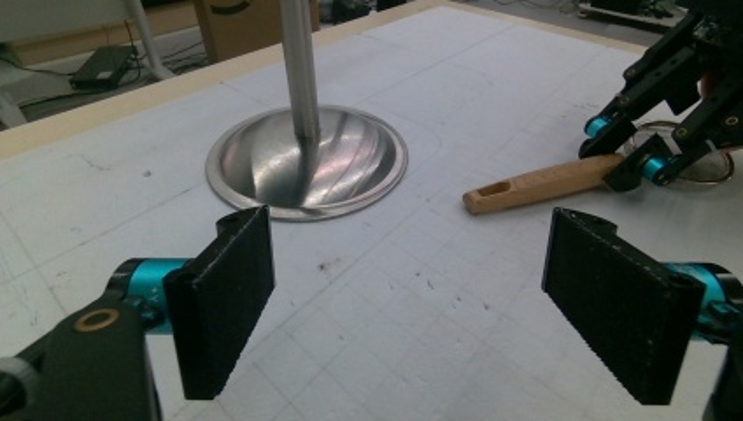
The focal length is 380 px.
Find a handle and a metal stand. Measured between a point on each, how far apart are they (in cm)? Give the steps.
Handle: pixel (566, 179), depth ≈ 25.4 cm
Metal stand: pixel (311, 160), depth ≈ 27.7 cm
Offset across the image ≈ 17.6 cm
Depth offset = 27.7 - 25.4 = 2.3 cm
Total distance = √(offset across the image² + depth offset²) = √(17.6² + 2.3²) = 17.7 cm
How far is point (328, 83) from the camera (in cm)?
39.2
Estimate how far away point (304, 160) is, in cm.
27.6
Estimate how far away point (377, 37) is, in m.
0.502
